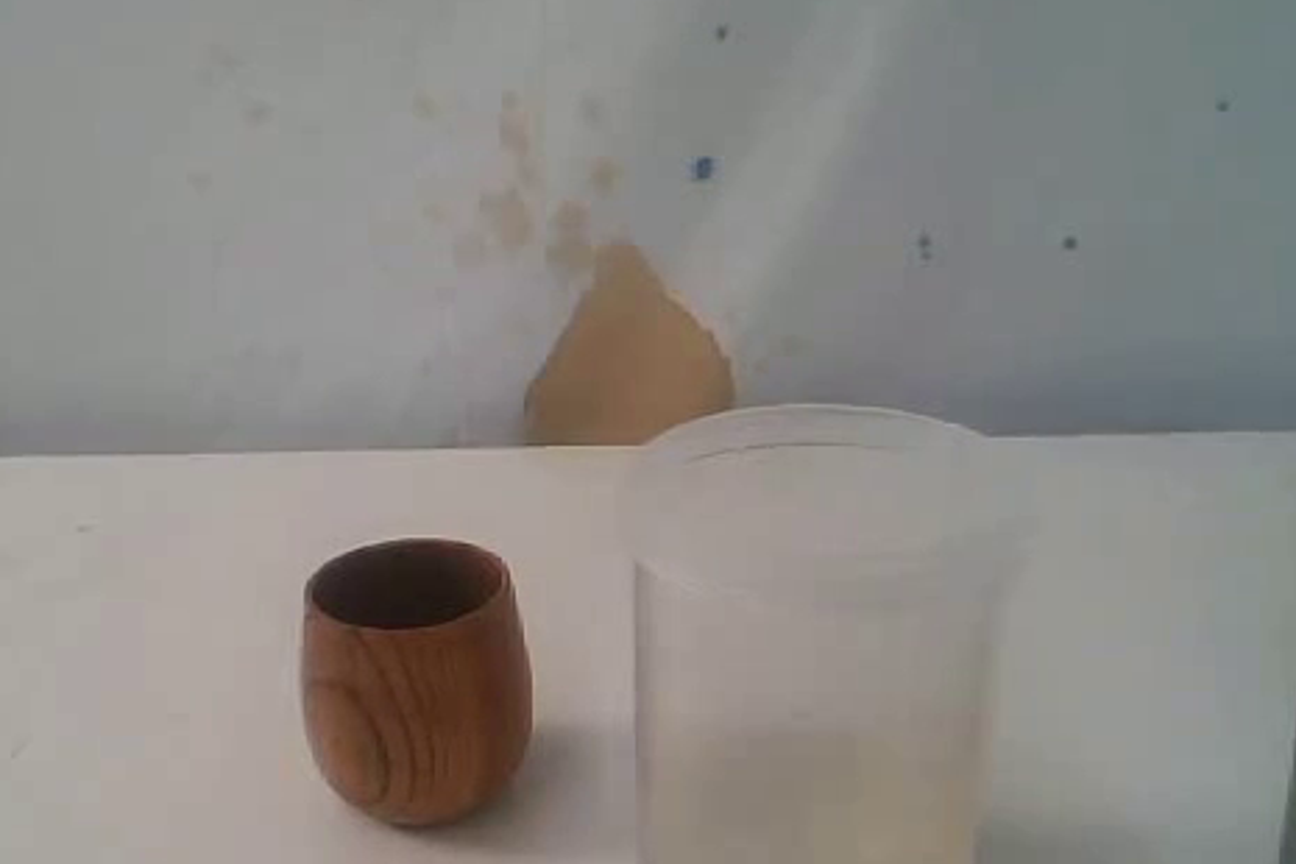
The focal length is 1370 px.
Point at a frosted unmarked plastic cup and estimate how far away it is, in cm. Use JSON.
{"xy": [812, 714], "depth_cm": 31.9}
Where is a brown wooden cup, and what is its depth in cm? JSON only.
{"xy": [416, 684], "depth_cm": 40.3}
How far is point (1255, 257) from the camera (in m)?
0.65
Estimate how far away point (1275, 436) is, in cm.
66.6
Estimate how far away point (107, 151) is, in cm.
66.1
